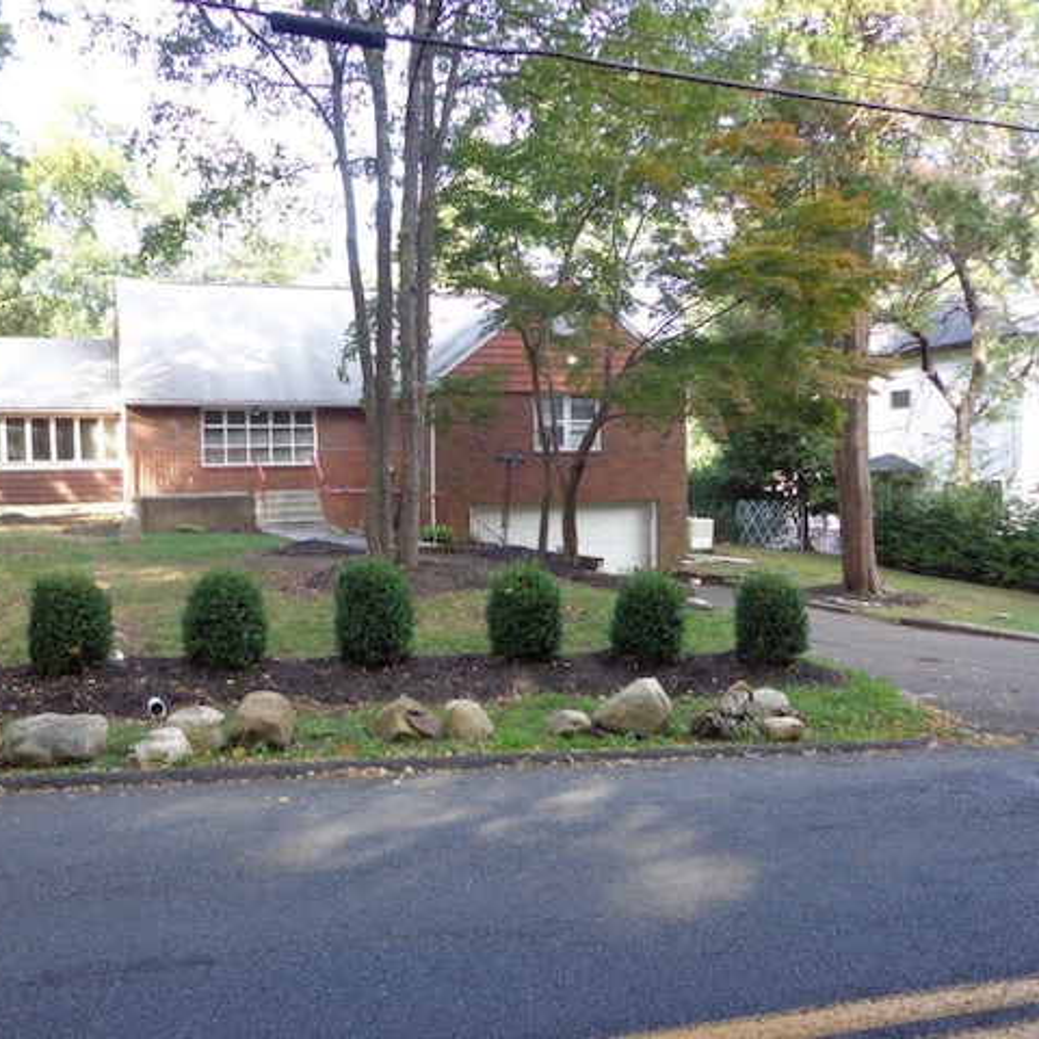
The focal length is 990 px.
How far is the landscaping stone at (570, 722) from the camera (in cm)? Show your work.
Endpoints: (547, 727), (592, 720)
Actual size ~ 33.8 cm
Size in pixels = sqrt((592 - 547)**2 + (727 - 720)**2) = 46 px
Distance = focal length * actual size / size in pixels = 990 * 33.8 / 46 = 727.4 cm
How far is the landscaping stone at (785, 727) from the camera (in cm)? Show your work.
Endpoints: (758, 728), (806, 728)
Actual size ~ 35.7 cm
Size in pixels = 806 - 758 = 48 px
Distance = focal length * actual size / size in pixels = 990 * 35.7 / 48 = 736.3 cm
